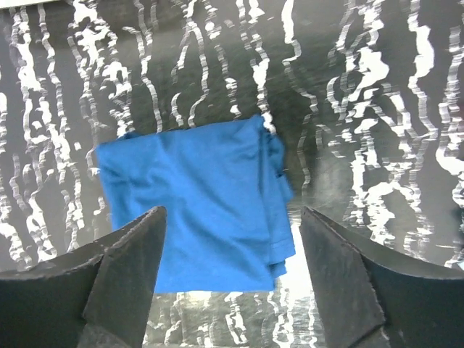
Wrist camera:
**Test item: indicate whether the blue cloth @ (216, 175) is located left or right of the gripper.**
Left

**Estimate how far from the lens the blue cloth is. Report lengths in meters.**
0.335 m

